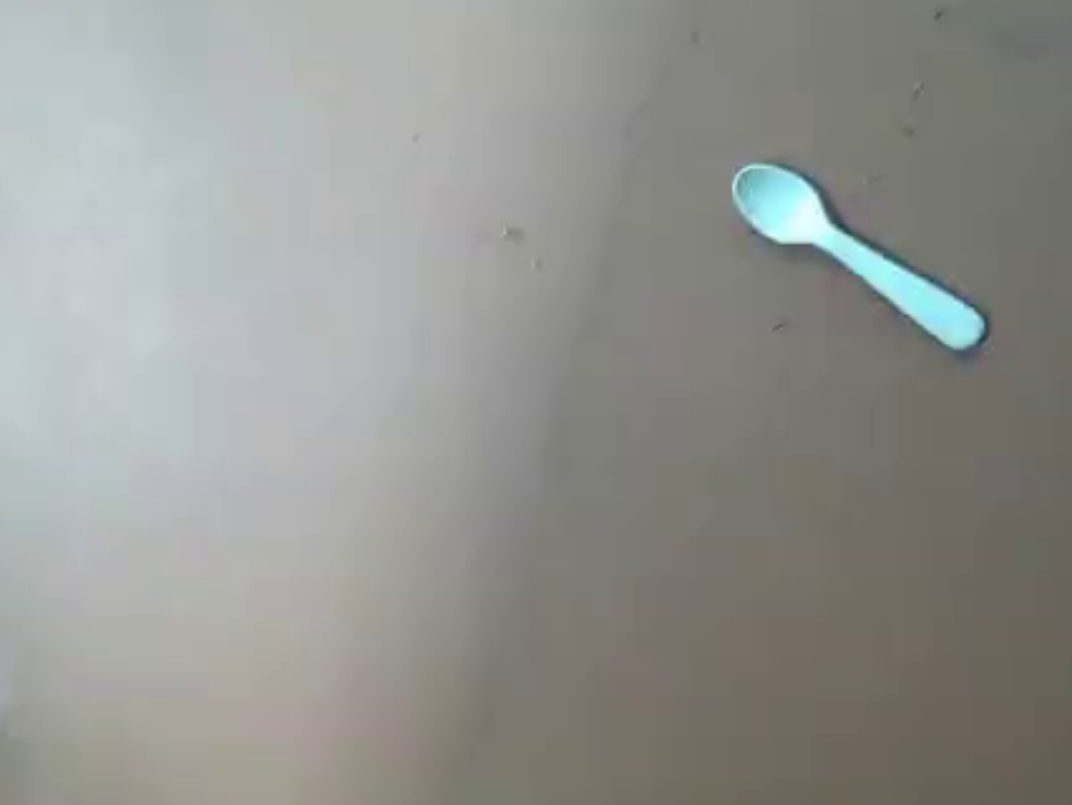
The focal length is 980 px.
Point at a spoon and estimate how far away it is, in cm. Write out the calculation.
Location: (781, 205)
Endpoints: (735, 177), (985, 328)
Apparent size = sqrt((985 - 735)^2 + (328 - 177)^2) = 292 px
True size ≈ 15.7 cm
Distance = focal length * true size / apparent size = 980 * 15.7 / 292 = 52.7 cm
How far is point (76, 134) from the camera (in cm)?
54.8
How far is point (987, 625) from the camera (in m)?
0.577
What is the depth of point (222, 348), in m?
0.577
